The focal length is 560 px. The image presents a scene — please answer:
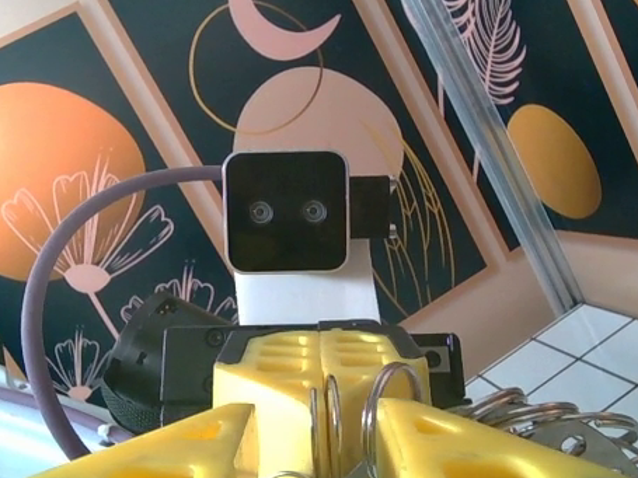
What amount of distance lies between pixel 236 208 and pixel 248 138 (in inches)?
23.98

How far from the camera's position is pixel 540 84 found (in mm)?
708

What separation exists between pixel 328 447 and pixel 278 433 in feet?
0.038

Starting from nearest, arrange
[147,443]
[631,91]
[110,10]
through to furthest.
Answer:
[147,443]
[631,91]
[110,10]

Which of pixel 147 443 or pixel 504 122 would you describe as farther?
pixel 504 122

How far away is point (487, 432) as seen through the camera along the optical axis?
77 mm

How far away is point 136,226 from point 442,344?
0.627 meters

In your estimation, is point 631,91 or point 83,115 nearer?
point 631,91

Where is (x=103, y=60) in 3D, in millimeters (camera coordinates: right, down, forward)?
(-287, -236, 720)

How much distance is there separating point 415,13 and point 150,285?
0.547 meters

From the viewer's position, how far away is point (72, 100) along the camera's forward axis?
71.5 cm

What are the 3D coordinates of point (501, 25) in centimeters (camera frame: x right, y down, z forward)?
(23.6, -27.6, 71.3)

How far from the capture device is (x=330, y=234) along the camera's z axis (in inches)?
7.58

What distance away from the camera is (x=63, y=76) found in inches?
27.94

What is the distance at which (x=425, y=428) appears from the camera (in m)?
0.081

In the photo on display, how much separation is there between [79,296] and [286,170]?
644 mm

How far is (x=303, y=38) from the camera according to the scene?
784 millimetres

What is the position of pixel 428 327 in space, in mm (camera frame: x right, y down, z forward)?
(170, 137, 871)

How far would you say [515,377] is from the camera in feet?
2.538

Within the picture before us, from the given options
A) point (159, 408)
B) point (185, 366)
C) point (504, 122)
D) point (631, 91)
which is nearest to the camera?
point (185, 366)

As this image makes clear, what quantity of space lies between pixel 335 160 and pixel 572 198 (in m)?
0.683

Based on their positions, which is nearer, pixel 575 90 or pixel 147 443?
pixel 147 443

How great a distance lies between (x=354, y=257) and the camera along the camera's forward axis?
0.198m
